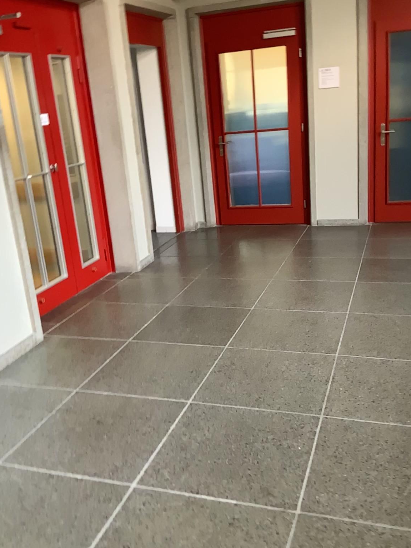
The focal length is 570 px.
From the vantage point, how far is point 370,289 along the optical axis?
4.42 meters

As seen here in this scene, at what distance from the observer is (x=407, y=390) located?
115 inches

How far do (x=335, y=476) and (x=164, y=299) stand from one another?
244 cm

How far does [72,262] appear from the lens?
483 centimetres

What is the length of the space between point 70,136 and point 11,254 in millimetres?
1506

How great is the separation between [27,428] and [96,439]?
410 mm

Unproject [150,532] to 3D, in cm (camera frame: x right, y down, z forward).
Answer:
(-20, 96, 213)

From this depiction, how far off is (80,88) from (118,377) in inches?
109

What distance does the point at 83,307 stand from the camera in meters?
4.52

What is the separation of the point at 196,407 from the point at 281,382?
0.51m

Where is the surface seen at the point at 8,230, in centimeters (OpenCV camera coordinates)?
(-127, -28, 368)

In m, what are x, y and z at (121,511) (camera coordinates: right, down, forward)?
(-0.33, 0.94, 2.26)

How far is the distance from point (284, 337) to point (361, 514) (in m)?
1.64

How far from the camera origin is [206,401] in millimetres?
3008

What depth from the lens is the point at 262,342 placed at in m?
3.66

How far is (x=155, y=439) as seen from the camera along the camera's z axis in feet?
8.91

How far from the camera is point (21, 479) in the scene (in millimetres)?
2505

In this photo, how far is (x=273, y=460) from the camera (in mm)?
2485
